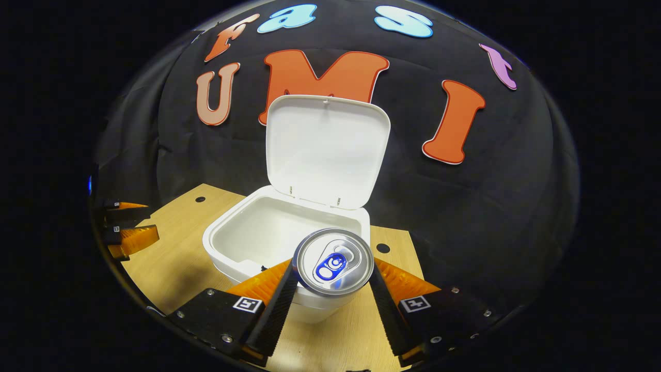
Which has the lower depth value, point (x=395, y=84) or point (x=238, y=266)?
point (x=238, y=266)
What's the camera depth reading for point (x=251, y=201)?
23.7 cm
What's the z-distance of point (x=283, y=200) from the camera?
27.8 cm
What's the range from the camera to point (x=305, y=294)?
11.7 cm
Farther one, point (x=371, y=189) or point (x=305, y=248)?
point (x=371, y=189)
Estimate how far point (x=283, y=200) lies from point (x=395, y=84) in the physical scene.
38.9 cm
